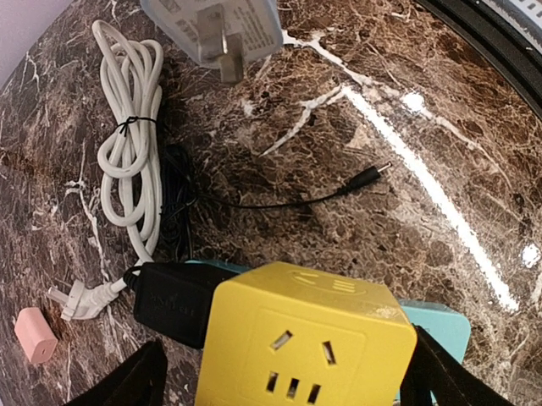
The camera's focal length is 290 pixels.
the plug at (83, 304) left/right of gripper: Left.
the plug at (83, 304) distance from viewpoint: 18.0 cm.
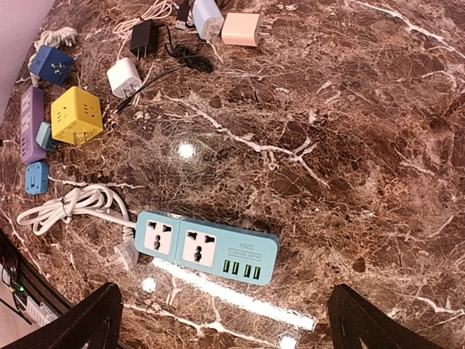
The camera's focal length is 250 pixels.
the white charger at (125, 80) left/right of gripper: Left.
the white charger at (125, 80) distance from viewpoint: 30.3 cm.
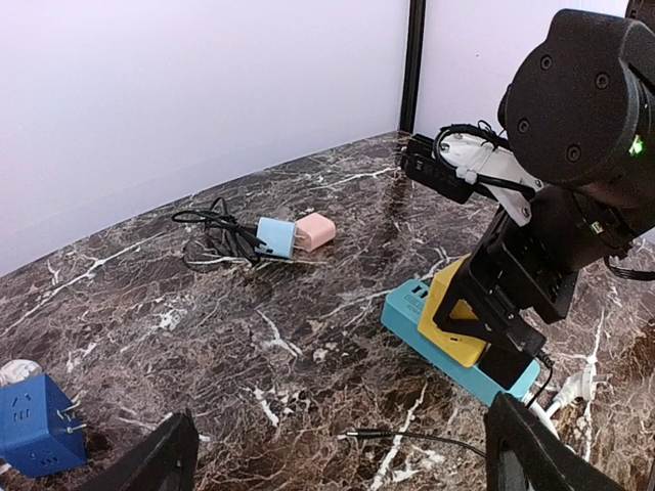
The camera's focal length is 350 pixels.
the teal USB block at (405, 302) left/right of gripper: Right.
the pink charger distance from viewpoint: 42.6 cm.
